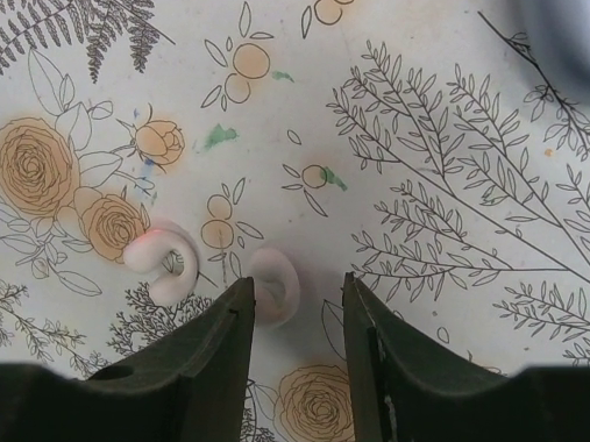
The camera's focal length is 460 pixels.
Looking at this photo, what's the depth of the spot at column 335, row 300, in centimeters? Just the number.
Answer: 16.1
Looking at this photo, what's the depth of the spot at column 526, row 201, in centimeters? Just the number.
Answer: 13.9
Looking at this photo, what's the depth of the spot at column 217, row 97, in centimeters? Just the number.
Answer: 15.6
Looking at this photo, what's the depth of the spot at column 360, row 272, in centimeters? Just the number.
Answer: 15.6
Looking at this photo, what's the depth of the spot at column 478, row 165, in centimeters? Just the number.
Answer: 14.0
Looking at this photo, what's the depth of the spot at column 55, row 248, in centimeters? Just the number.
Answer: 18.6
